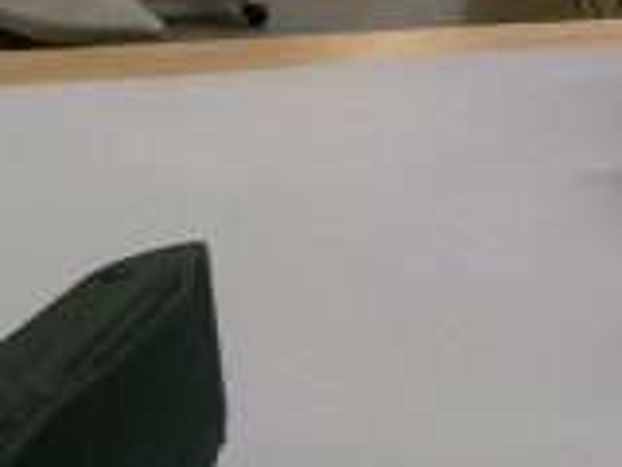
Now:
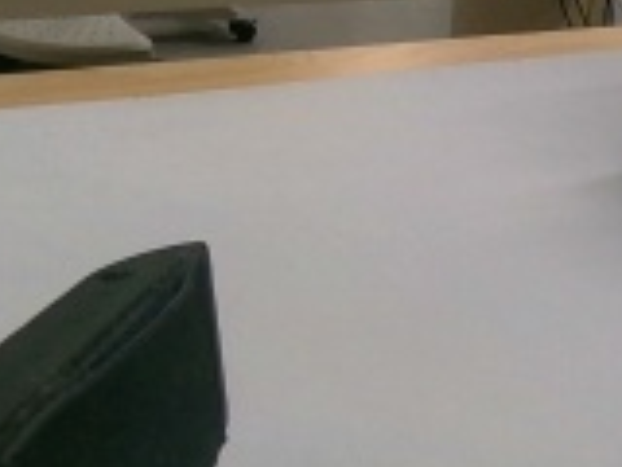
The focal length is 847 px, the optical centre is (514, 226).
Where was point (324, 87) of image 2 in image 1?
[333, 72]
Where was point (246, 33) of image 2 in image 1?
[258, 17]
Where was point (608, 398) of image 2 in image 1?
[611, 392]
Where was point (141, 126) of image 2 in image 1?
[149, 107]
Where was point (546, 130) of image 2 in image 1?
[555, 120]
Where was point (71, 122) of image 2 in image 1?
[79, 101]
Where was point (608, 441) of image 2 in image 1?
[610, 435]
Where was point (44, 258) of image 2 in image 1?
[49, 237]
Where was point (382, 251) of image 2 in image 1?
[388, 238]
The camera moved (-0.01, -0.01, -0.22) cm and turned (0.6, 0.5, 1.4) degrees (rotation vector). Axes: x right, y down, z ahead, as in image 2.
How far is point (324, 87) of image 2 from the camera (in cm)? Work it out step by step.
In image 1: (333, 72)
Lens distortion: small
Corrected for the turn = (333, 72) rotated by (-0.6, -0.5, -1.4) degrees = (322, 85)
Shift in x = 322 - 324 = -2 px, too small to triangulate
Depth by eye: about 41.8 cm
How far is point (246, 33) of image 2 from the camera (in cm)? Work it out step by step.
In image 1: (258, 17)
Lens distortion: small
Corrected for the turn = (258, 17) rotated by (-0.6, -0.5, -1.4) degrees = (246, 32)
Shift in y = 32 - 33 = -1 px, too small to triangulate
Depth by eye: about 210.7 cm
